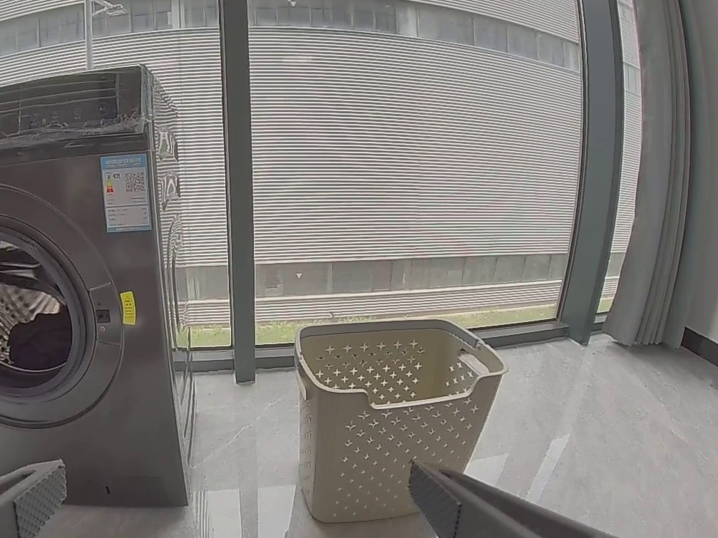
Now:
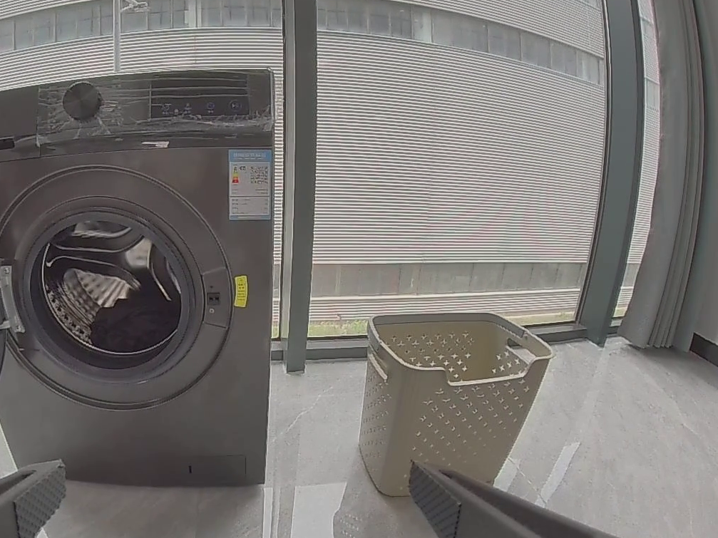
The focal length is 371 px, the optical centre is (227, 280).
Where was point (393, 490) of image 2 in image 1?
[327, 517]
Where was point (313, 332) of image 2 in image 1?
[270, 338]
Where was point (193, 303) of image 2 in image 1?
[84, 320]
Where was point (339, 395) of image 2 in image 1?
[286, 407]
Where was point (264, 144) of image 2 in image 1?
[138, 148]
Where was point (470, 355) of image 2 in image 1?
[420, 366]
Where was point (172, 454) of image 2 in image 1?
[88, 474]
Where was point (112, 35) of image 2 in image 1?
[47, 41]
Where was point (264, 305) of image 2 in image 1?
[157, 321]
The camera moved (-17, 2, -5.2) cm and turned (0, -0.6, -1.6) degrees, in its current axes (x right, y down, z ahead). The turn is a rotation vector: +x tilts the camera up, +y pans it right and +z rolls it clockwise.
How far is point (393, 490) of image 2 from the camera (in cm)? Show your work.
In image 1: (327, 517)
Lens distortion: too large to triangulate
Depth ≈ 70.4 cm
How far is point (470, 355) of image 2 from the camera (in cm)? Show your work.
In image 1: (420, 366)
Lens distortion: too large to triangulate
Depth ≈ 84.2 cm
